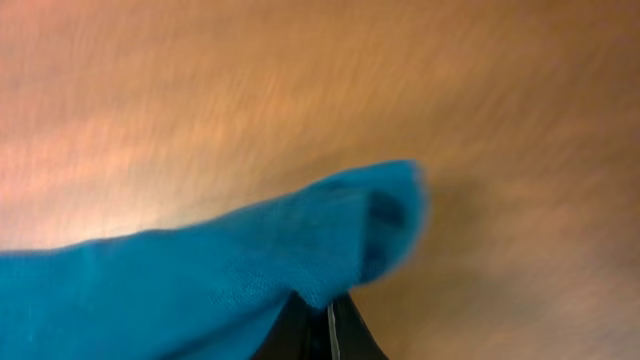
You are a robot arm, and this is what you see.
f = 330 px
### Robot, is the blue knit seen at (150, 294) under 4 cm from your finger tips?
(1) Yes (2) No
(2) No

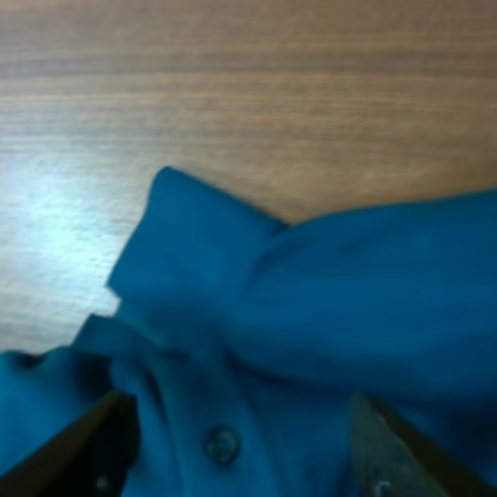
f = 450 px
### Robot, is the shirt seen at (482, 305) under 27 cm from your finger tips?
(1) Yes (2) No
(1) Yes

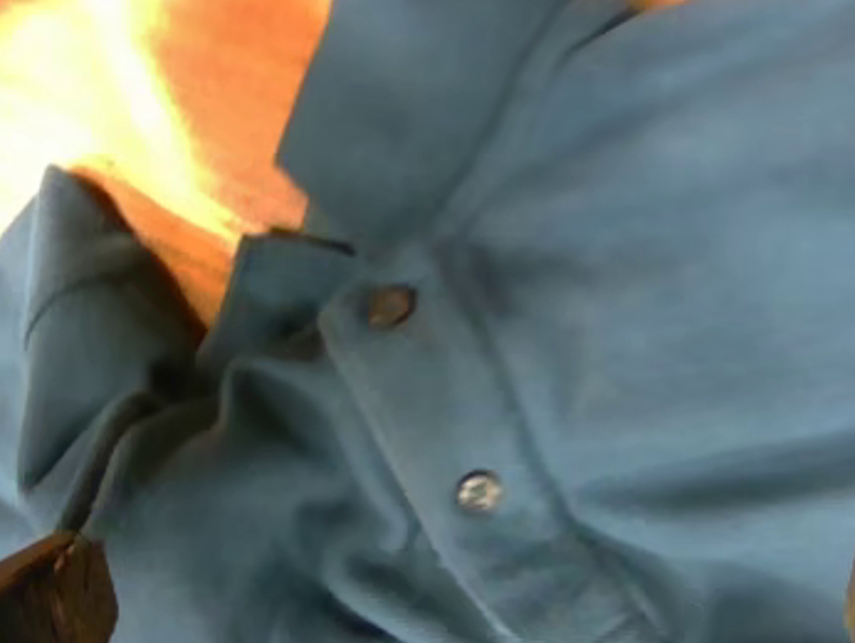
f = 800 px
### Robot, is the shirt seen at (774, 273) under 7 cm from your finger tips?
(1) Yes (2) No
(2) No

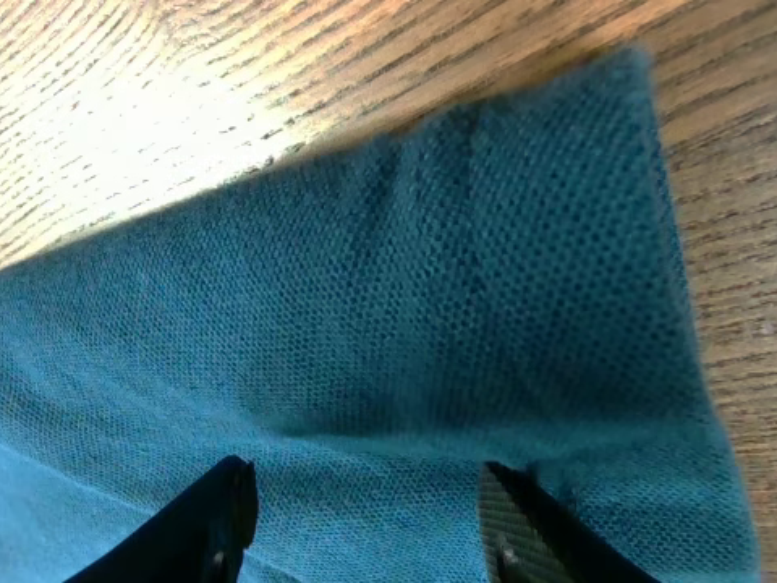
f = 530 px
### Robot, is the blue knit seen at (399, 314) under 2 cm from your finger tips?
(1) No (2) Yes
(1) No

